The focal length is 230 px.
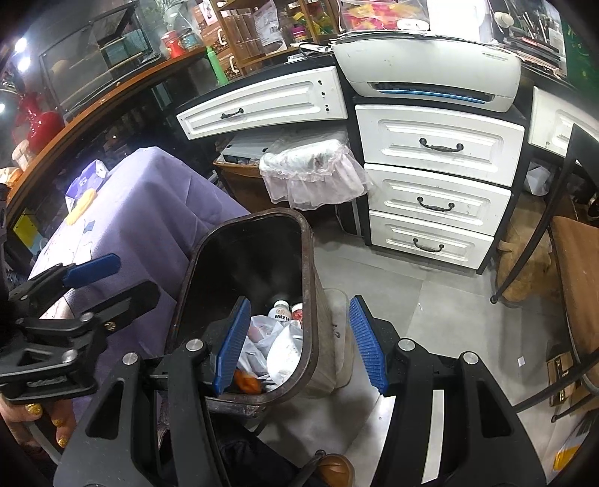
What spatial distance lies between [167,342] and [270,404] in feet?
0.548

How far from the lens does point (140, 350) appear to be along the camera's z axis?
209mm

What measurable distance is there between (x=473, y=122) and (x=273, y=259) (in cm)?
53.7

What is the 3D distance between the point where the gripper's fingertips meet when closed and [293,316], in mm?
396

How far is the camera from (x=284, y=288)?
0.541 meters

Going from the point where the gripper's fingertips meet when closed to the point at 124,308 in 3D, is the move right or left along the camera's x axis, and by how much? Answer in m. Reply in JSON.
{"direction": "left", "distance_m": 0.088}

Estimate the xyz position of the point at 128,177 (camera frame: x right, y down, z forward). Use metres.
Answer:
(-0.285, -0.107, 0.294)

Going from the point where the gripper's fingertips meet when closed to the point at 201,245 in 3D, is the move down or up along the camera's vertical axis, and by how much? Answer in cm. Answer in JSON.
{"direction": "up", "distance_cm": 3.1}

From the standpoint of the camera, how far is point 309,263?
0.296 metres

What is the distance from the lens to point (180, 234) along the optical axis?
1.135 feet

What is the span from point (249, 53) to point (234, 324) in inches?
42.12

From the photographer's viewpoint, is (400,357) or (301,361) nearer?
(400,357)

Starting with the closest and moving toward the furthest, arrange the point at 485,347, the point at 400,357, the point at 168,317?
1. the point at 400,357
2. the point at 168,317
3. the point at 485,347

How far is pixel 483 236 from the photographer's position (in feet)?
1.749

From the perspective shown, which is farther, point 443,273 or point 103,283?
point 443,273

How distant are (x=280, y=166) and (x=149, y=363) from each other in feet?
2.386

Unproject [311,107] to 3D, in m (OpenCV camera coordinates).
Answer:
(0.030, -0.361, 0.544)

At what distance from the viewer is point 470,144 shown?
0.390m

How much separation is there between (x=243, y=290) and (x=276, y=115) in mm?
505

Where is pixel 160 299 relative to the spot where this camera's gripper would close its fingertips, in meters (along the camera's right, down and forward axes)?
(-0.194, 0.043, 0.142)

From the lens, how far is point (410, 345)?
0.072 metres

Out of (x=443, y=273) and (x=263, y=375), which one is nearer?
(x=263, y=375)

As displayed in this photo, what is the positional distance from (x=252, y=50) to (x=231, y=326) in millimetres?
1090

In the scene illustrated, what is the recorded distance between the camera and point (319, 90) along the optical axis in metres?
0.489

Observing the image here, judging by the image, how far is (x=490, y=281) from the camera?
64.5 centimetres

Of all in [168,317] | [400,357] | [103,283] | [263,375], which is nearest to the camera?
[400,357]

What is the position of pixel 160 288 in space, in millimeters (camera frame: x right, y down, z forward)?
(-197, 65, 277)
